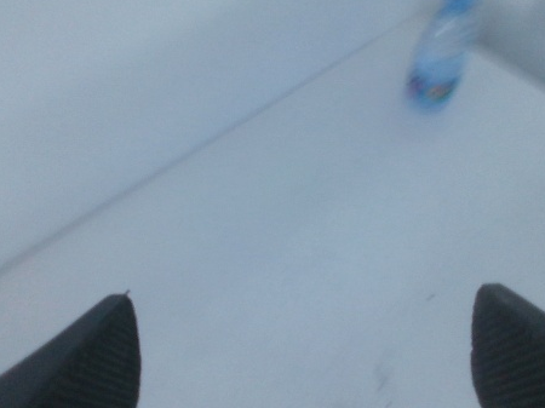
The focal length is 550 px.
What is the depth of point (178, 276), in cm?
60.4
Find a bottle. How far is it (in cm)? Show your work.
Location: (448, 38)
Edge pixels: (422, 37), (466, 54)
Span in pixels = sqrt((466 - 422)^2 + (54 - 37)^2) = 47 px
Physical span: about 6.0 cm
Depth = focal length * physical span / span in pixels = 550 * 6.0 / 47 = 70.2 cm
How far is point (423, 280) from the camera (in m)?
0.59
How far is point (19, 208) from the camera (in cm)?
58.2
